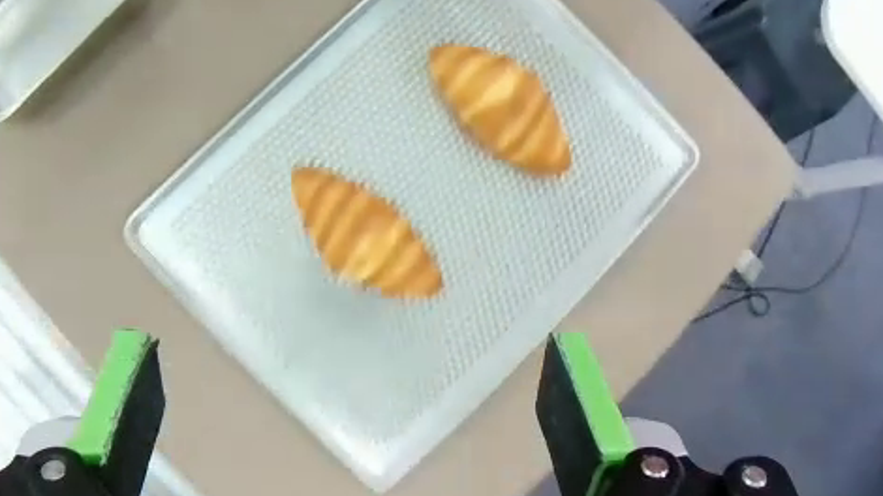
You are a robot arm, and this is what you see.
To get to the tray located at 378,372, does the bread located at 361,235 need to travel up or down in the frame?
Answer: down
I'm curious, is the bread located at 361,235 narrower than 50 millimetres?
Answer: no
